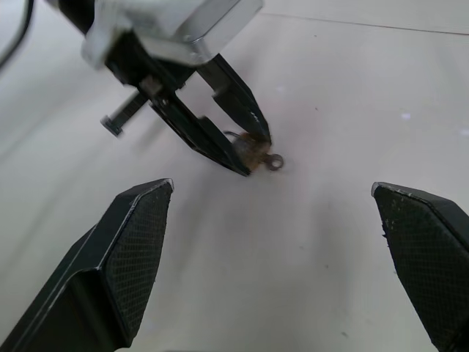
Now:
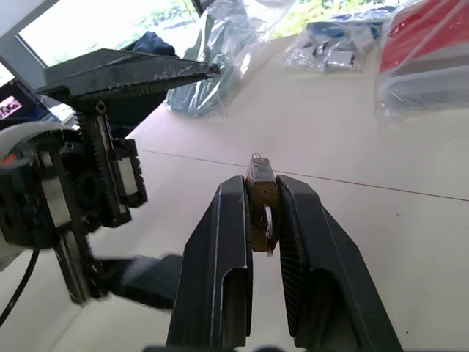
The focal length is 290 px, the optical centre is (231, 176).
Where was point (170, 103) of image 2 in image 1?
out of view
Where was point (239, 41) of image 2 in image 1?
out of view
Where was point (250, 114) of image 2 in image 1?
out of view
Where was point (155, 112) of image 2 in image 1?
out of view
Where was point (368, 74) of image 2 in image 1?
out of view
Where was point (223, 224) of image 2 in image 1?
on the gripper
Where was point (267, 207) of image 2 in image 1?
moved
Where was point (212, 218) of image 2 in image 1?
on the gripper
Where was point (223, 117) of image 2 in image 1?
out of view
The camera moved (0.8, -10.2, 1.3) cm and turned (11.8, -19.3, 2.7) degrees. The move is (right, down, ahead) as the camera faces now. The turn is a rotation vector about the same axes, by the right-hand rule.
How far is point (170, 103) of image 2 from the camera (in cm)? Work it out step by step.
Match in image 1: out of view, so can't triangulate
Estimated depth ≈ 58.3 cm
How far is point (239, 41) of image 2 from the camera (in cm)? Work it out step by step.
Match in image 1: out of view, so can't triangulate
Estimated depth ≈ 53.2 cm
